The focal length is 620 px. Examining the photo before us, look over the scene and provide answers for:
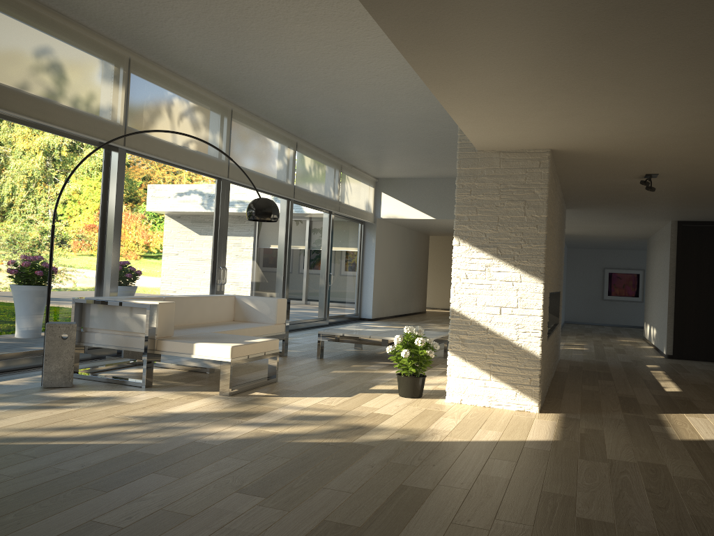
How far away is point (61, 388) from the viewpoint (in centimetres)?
457

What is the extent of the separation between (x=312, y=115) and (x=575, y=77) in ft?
18.4

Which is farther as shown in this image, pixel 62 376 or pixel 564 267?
pixel 564 267

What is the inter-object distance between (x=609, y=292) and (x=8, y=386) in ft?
47.0

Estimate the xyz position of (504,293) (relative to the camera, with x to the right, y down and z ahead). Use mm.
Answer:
(1112, 252, 4664)

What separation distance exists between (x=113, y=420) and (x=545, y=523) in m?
2.54

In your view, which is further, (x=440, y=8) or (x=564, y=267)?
(x=564, y=267)

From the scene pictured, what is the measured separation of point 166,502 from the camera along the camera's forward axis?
246cm

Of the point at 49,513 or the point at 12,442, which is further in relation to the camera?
the point at 12,442

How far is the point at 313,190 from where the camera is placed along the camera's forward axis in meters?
10.3

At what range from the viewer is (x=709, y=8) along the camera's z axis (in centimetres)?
220

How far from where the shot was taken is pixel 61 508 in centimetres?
235

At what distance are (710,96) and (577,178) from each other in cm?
259

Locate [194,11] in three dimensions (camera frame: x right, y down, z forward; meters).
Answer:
(-1.34, -2.05, 5.11)

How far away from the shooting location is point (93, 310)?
199 inches

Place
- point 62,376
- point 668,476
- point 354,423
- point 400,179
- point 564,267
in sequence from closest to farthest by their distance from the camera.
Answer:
point 668,476
point 354,423
point 62,376
point 400,179
point 564,267

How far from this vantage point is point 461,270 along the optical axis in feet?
15.7

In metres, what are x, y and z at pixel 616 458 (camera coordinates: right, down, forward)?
(1.44, 1.10, 3.43)

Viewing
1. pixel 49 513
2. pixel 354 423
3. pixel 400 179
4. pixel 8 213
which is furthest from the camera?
pixel 400 179

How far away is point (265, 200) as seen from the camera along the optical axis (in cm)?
520

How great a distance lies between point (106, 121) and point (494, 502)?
495 centimetres

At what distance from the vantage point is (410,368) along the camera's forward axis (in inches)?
192

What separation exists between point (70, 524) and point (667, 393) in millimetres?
5279
